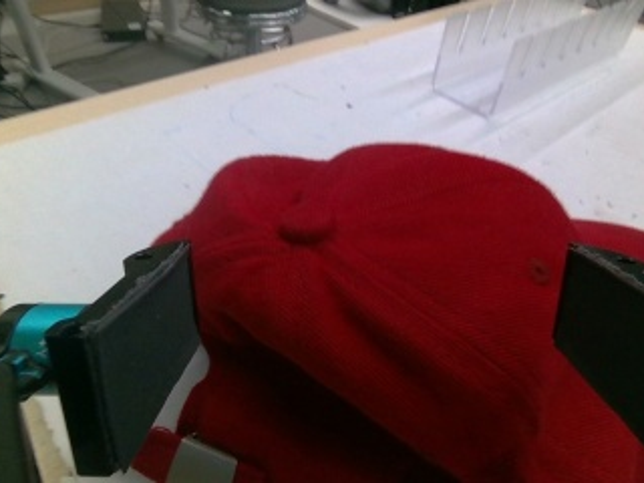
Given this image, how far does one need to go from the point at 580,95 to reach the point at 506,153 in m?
0.164

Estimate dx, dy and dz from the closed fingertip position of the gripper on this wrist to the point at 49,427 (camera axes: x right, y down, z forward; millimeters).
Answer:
(-120, 66, 61)

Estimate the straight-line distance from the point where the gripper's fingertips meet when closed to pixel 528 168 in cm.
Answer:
26.5

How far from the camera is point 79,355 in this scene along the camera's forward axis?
6.1cm

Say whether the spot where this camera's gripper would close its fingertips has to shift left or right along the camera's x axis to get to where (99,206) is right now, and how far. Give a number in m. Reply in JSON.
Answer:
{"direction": "left", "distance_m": 0.145}

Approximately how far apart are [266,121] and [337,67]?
0.415 ft

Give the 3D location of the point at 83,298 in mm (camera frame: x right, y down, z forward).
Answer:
(-117, 28, 217)

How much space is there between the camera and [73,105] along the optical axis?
0.375 m

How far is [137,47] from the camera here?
6.239ft

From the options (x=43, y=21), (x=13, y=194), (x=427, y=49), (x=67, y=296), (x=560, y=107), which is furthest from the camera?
(x=43, y=21)

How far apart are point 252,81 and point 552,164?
0.260 meters

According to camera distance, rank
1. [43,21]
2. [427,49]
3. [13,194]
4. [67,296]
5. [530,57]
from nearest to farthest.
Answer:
1. [67,296]
2. [13,194]
3. [530,57]
4. [427,49]
5. [43,21]

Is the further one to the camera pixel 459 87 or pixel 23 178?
pixel 459 87

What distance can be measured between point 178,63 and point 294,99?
1682mm

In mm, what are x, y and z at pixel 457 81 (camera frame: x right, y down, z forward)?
(131, -154, 415)

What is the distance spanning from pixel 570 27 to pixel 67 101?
160.1 cm

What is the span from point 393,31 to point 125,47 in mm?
1726

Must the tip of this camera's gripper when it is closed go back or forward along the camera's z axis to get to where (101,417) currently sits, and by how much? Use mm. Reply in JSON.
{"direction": "back", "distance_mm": 49}

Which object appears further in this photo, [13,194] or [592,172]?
[592,172]

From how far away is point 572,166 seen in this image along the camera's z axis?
33.3 centimetres

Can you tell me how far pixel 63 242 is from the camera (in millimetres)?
241

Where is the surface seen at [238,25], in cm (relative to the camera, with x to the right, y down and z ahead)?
(-22.7, -59.0, 119.2)

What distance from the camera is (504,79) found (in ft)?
1.156

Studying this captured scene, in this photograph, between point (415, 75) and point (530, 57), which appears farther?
point (415, 75)

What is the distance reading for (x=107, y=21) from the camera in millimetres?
2002

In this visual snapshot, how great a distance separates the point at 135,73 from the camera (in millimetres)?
1732

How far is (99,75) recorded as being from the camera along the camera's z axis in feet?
5.573
